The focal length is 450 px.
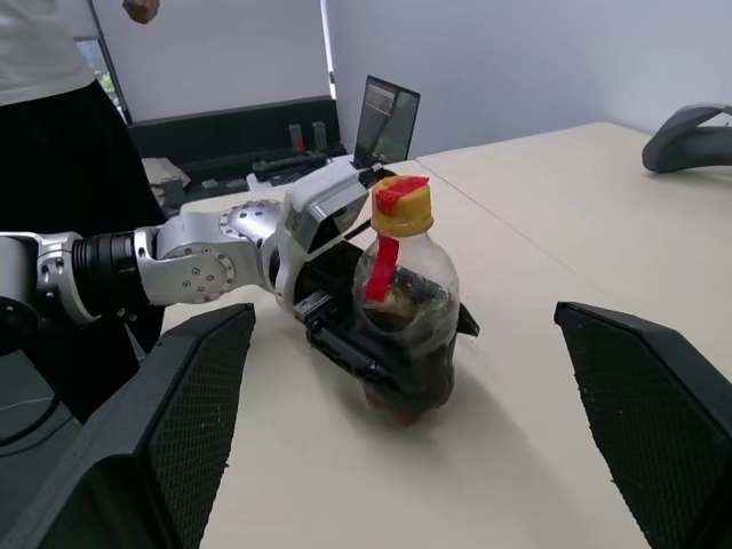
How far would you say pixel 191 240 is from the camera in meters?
0.320

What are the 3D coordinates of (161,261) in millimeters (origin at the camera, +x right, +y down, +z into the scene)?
(-145, -12, 320)

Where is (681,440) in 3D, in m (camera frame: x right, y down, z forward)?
(0.046, 0.024, 0.064)

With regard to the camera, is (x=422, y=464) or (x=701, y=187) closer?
(x=422, y=464)

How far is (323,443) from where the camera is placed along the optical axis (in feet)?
0.991

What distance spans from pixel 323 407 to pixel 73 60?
28.58 inches

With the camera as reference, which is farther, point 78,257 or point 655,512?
point 78,257

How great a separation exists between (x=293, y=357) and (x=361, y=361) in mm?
133

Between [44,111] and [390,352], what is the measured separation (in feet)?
2.408

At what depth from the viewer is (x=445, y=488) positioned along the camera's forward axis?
26.6 centimetres

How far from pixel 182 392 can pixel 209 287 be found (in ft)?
0.940

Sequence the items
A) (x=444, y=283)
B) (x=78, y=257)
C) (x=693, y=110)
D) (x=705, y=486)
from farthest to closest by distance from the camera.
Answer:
(x=693, y=110) → (x=78, y=257) → (x=444, y=283) → (x=705, y=486)

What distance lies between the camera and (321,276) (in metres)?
0.285

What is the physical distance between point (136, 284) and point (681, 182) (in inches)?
25.49

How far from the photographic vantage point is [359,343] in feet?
0.853

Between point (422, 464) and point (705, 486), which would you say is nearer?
point (705, 486)

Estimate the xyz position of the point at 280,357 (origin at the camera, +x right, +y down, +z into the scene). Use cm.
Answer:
(-6.9, 6.7, 37.5)

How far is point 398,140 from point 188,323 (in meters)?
0.863

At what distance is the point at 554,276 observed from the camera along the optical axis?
43.7 cm

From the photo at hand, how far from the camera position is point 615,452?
81mm

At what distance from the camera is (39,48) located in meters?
0.649

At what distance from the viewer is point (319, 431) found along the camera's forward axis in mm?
310

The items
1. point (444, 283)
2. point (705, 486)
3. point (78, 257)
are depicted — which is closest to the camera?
point (705, 486)
